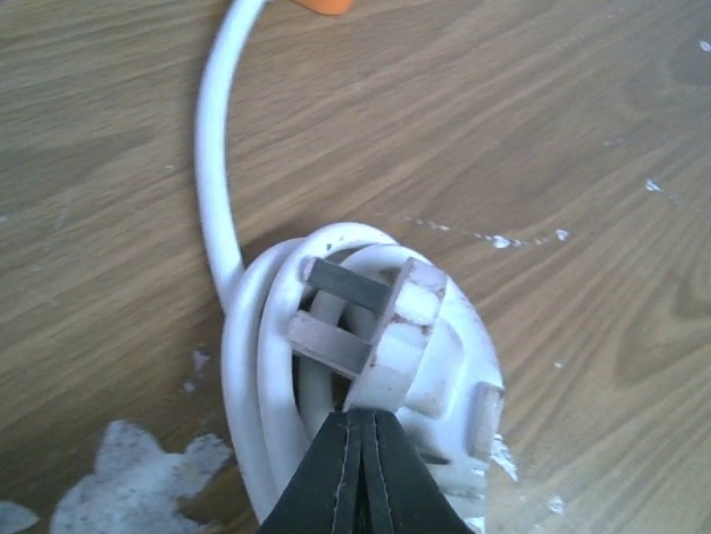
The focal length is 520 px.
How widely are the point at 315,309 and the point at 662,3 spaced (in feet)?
0.750

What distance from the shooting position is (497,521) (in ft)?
0.413

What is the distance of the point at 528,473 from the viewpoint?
0.435ft

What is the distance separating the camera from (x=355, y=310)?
113mm

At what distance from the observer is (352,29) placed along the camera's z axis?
0.554ft

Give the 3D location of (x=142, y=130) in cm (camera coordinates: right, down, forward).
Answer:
(-5.5, -3.6, 13.4)

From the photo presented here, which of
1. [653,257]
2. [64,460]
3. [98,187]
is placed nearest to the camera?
[64,460]

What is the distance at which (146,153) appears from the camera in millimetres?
132

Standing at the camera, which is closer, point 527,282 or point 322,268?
point 322,268

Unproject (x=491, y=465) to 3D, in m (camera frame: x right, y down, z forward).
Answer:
(0.034, 0.050, 0.130)

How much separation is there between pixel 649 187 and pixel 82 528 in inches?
7.72

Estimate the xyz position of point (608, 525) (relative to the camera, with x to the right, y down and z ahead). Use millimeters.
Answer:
(66, 67, 134)

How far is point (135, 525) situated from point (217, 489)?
0.055ft

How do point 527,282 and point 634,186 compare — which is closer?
point 527,282

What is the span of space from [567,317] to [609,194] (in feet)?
0.173

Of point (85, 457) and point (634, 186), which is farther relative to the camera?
point (634, 186)

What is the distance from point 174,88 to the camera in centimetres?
14.1

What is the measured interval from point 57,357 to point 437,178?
110mm

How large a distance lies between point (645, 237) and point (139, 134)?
0.162 meters

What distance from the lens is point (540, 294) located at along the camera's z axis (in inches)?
6.04

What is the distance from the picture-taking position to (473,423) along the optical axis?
101mm

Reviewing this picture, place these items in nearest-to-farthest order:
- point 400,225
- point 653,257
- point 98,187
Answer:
point 98,187 → point 400,225 → point 653,257

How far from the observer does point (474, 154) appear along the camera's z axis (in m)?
0.165
